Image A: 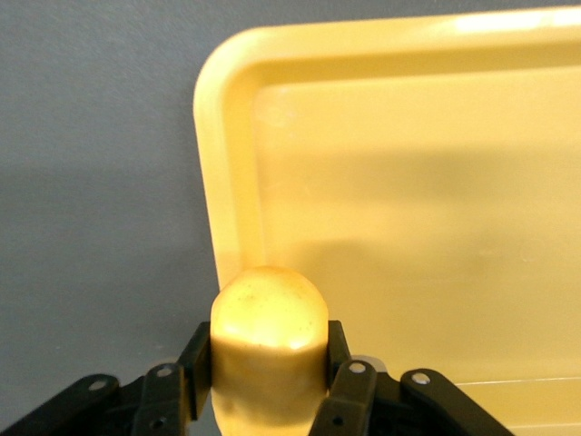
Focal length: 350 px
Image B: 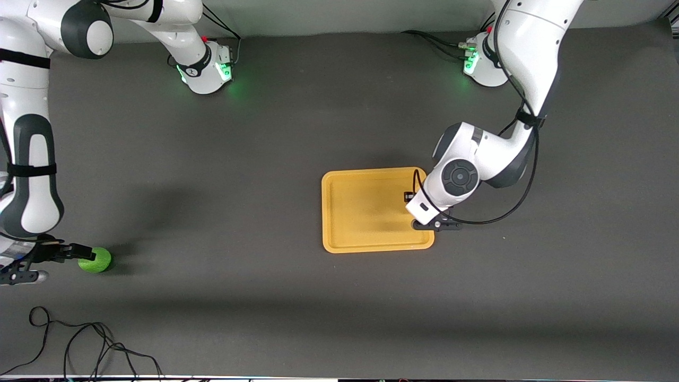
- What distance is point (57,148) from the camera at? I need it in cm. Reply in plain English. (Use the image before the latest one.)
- Approximately 20.1 cm.
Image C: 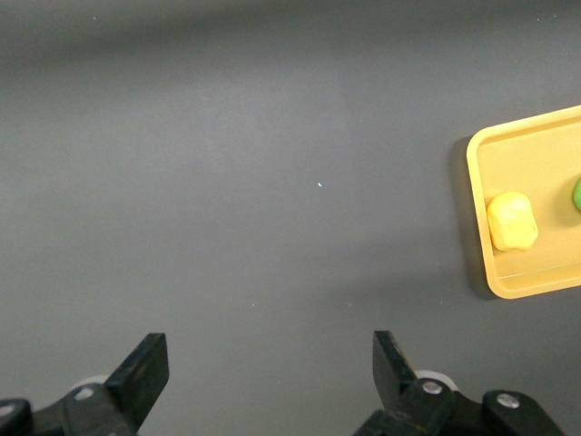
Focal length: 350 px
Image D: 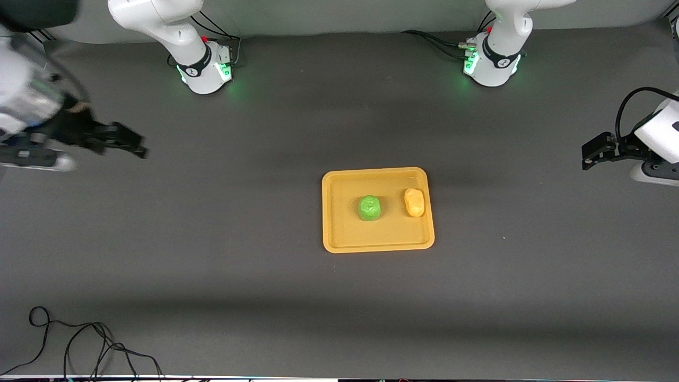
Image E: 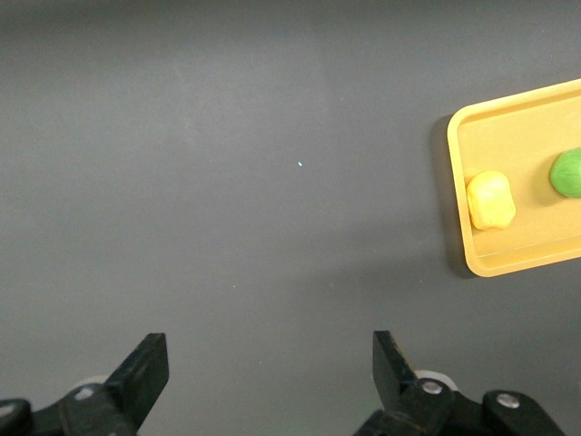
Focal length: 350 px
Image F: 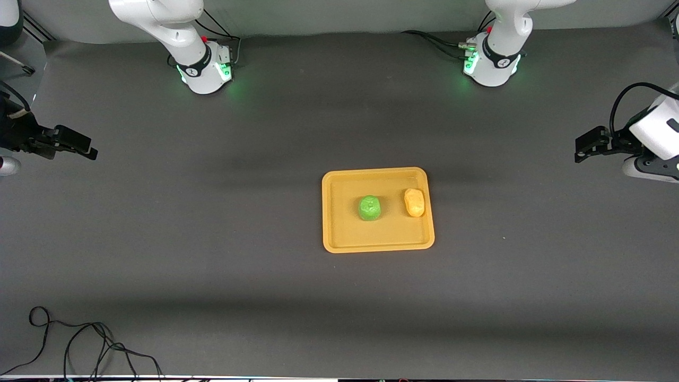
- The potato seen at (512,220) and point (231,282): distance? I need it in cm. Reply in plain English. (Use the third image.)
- They're about 42.8 cm apart.
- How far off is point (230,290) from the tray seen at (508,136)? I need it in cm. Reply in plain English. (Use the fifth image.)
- It's about 49.4 cm.
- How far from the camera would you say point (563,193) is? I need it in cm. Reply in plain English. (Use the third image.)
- Looks like 53.1 cm.
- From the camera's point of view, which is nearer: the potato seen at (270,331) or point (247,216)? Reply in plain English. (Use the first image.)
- The potato seen at (270,331) sits closer.
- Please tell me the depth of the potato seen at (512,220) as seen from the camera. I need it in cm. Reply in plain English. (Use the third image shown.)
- 48.8 cm.
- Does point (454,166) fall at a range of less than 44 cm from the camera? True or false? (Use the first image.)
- true
